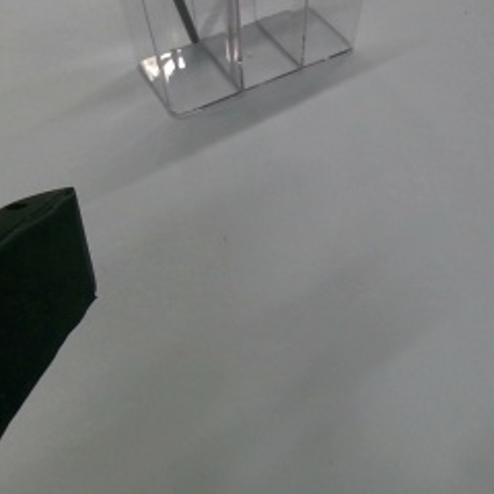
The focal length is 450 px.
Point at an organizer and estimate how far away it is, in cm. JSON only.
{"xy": [217, 46], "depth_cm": 22.7}
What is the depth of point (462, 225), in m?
0.218
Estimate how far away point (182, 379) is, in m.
0.175
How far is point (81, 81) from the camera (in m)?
0.266
